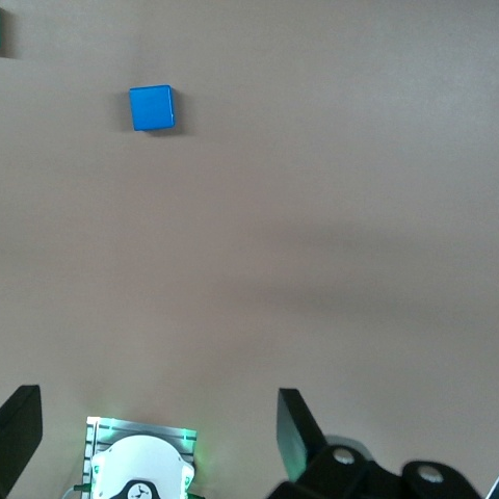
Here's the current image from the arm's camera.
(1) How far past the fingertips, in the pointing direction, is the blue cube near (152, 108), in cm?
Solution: 34.9 centimetres
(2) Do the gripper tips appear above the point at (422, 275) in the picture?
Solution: No
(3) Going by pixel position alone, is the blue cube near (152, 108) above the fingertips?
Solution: Yes
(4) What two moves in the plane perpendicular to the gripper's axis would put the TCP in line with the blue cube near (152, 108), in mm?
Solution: Left 33 millimetres, then up 194 millimetres
